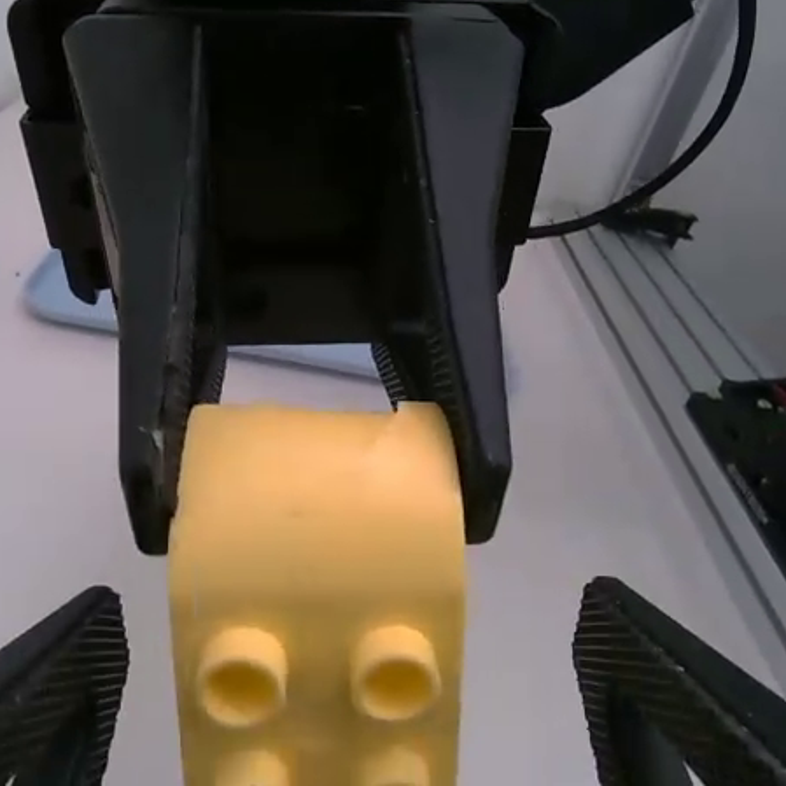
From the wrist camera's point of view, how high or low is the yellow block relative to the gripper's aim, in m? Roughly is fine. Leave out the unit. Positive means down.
-0.02
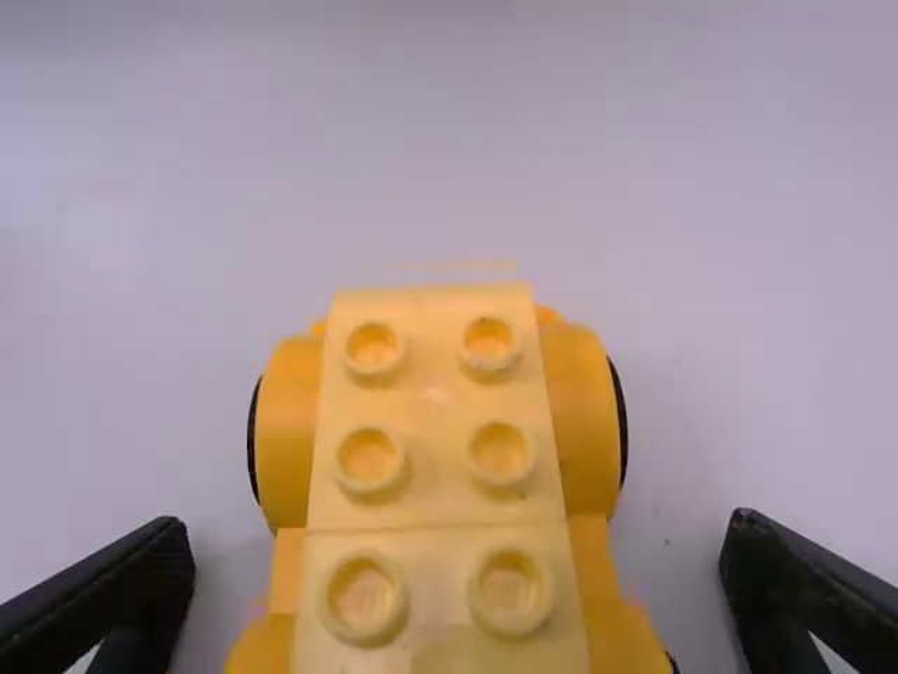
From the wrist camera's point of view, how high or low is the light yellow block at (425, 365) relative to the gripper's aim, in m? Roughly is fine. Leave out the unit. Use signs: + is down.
-0.04
